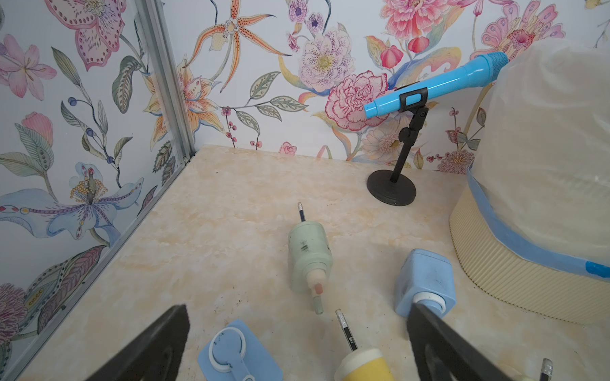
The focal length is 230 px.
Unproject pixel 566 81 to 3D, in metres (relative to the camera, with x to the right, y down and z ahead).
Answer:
(0.262, -0.102, 0.235)

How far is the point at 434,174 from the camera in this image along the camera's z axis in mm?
622

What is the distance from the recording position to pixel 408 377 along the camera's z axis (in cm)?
28.3

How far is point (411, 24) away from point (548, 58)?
24.9 cm

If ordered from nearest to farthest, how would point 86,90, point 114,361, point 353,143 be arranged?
1. point 114,361
2. point 86,90
3. point 353,143

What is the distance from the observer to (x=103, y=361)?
0.863 feet

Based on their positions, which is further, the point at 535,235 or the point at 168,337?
the point at 535,235

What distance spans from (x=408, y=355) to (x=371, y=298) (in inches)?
3.00

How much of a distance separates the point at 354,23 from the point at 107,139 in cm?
50.5

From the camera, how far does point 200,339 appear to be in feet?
0.949

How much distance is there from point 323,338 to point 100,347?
0.275 m

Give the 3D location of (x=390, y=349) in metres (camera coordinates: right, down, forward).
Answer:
(0.111, 0.196, 0.303)

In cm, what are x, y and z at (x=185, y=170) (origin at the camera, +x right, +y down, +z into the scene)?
(-28.6, -4.5, 53.9)

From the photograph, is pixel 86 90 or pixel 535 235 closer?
pixel 535 235

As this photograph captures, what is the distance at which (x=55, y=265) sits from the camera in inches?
13.12

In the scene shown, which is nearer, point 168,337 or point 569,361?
point 168,337

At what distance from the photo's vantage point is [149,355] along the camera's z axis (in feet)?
0.227

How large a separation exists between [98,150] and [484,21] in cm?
73.2

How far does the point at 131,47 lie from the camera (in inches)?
16.75

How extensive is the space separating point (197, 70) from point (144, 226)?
0.342 metres

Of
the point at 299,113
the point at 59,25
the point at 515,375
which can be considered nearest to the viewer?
the point at 515,375

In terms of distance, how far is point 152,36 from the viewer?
457mm

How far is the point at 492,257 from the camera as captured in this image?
34.6 cm
